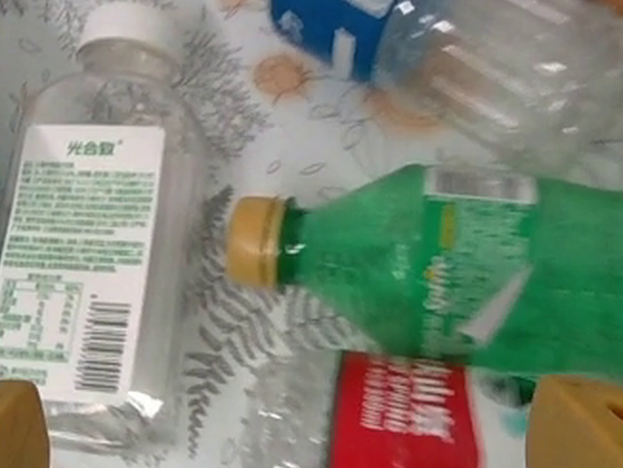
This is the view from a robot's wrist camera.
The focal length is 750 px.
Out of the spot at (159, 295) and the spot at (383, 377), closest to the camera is the spot at (383, 377).
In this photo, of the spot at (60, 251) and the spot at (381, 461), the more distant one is the spot at (60, 251).
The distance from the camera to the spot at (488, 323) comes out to 216 millimeters.
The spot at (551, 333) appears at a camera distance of 218 millimeters.
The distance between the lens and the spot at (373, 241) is 227 millimeters.
